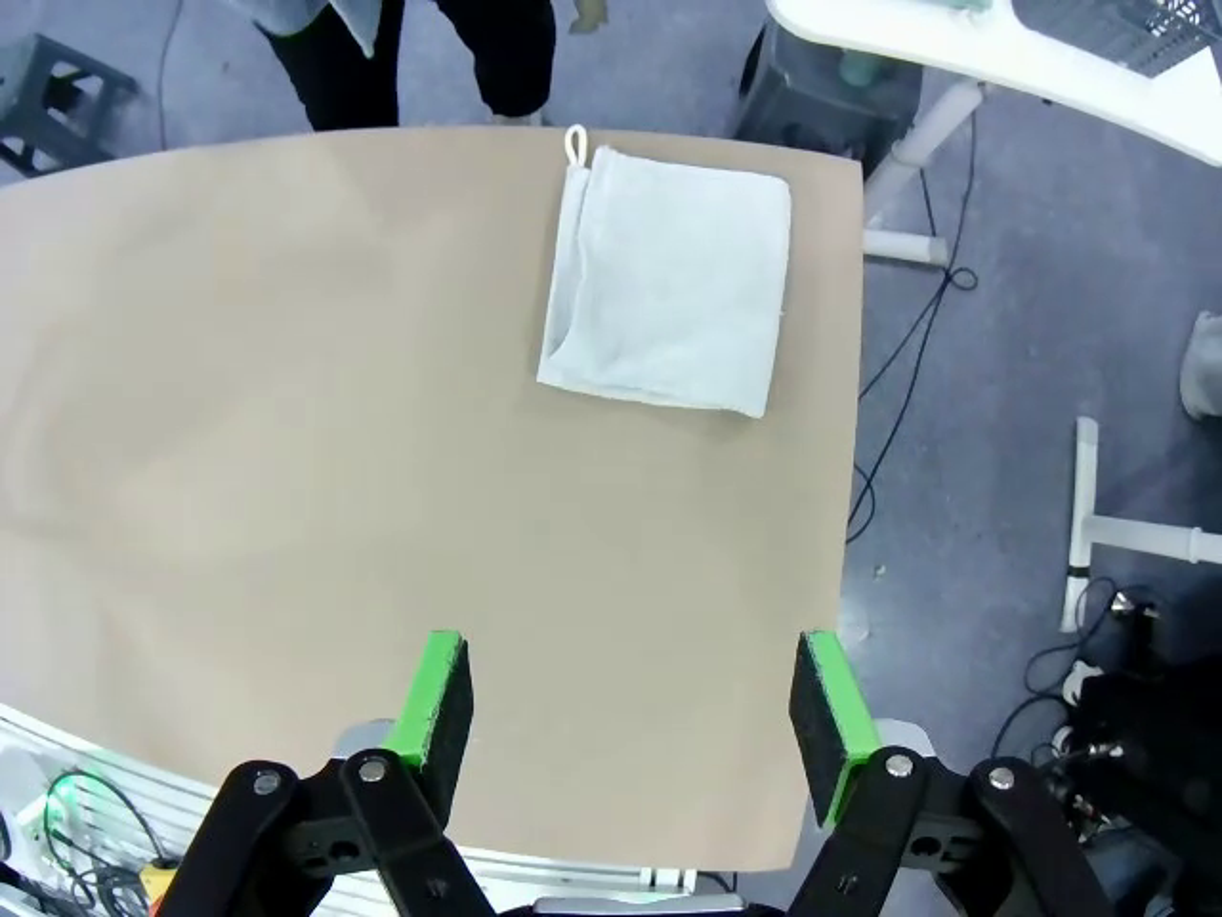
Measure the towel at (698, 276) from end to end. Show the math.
True span ≈ 17.2 cm
Edges: (557, 257), (784, 288)
Span in pixels = √((784 − 557)² + (288 − 257)²) = 229 px
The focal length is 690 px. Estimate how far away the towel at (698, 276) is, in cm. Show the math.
Distance = focal length × true span / span in pixels = 690 × 17.2 / 229 = 51.8 cm
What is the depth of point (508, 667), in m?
0.517
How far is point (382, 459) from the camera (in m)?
0.518
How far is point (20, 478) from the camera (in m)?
0.529
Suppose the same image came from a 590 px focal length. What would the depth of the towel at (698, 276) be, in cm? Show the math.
Distance = focal length × true span / span in pixels = 590 × 17.2 / 229 = 44.3 cm
